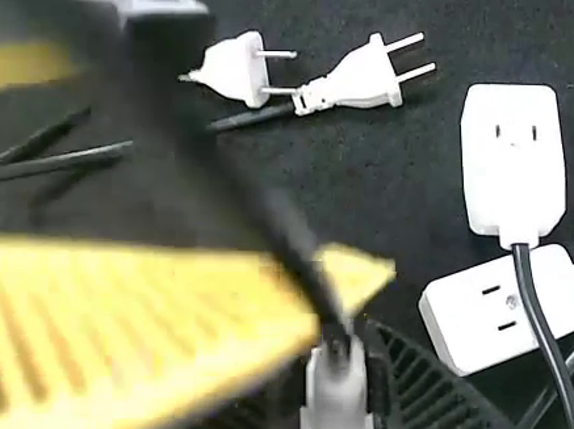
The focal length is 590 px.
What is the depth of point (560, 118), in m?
0.22
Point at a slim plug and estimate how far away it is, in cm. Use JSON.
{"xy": [355, 81], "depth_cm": 21.5}
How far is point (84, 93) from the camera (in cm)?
22.9
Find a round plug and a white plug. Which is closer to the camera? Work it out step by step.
Round plug: at (237, 68), depth ≈ 21.2 cm
White plug: at (331, 416), depth ≈ 11.9 cm
Comparison: 11.9 < 21.2
Answer: white plug
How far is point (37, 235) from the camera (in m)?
0.22
